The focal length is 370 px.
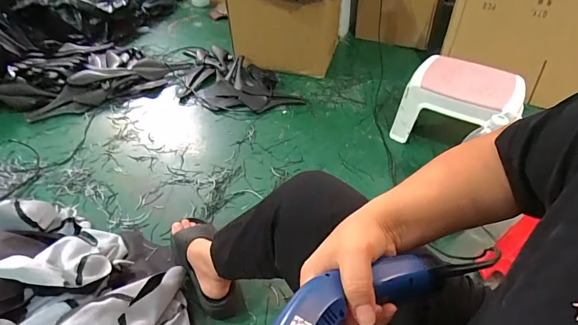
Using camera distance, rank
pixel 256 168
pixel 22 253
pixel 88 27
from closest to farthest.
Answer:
pixel 22 253
pixel 256 168
pixel 88 27

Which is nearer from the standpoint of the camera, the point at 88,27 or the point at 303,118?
the point at 303,118

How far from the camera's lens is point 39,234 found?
0.86m

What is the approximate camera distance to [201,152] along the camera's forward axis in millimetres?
1140

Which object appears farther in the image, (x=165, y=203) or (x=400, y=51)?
(x=400, y=51)

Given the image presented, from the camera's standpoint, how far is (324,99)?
4.335 ft

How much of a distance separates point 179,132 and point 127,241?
41.9 cm

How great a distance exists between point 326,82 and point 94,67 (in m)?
0.82

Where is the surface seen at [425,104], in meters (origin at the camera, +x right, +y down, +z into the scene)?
(0.382, -0.162, 1.047)

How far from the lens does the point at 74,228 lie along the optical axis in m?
0.92

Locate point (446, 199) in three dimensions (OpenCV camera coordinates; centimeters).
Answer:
(15.3, 3.6, 36.5)

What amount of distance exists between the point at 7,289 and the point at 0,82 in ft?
2.77

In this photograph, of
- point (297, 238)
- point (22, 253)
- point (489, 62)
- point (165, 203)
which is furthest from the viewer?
point (489, 62)

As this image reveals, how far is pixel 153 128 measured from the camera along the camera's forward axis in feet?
4.01

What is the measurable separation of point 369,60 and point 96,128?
1.02 metres

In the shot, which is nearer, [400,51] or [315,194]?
[315,194]

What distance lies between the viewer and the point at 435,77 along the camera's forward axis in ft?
3.51

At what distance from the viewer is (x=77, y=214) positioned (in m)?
0.95

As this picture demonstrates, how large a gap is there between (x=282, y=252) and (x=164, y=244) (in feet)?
1.67

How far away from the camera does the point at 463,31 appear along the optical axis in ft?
4.08

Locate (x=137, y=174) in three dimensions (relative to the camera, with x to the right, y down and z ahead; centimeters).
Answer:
(-43.3, 3.5, 107.3)

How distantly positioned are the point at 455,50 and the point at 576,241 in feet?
3.87

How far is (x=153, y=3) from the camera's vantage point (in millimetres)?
1719
